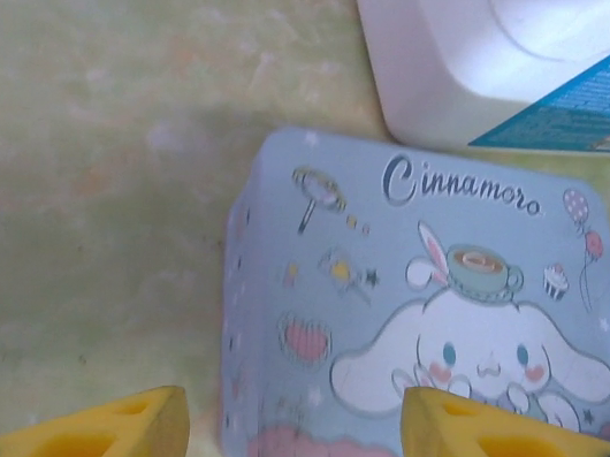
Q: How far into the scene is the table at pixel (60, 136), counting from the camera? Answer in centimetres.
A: 21.1 cm.
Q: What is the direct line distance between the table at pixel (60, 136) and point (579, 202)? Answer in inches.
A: 9.8 in.
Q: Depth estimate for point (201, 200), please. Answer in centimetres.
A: 22.8 cm.
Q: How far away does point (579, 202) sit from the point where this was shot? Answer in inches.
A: 8.6 in.
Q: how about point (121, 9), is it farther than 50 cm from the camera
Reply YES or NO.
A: NO.
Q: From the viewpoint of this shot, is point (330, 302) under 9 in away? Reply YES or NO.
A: YES.
